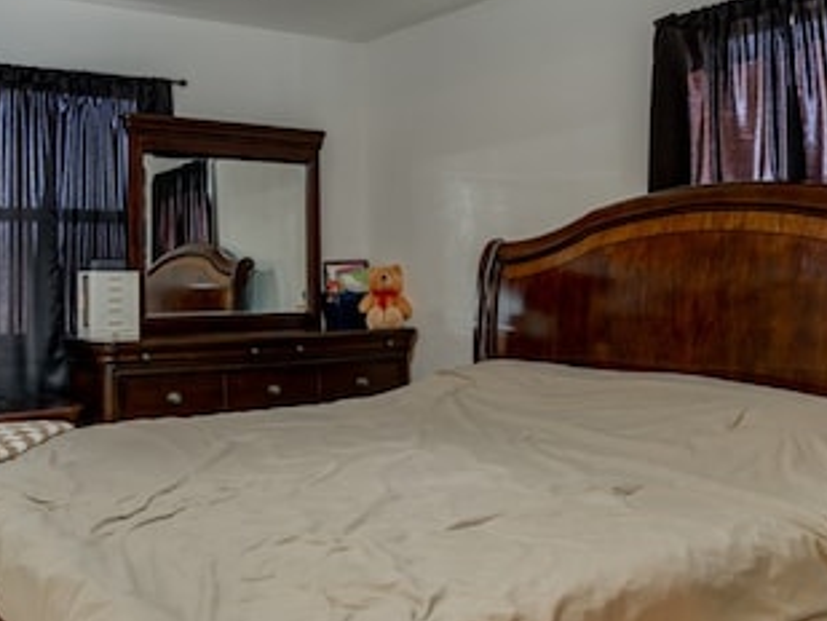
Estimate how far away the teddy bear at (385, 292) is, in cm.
455.9
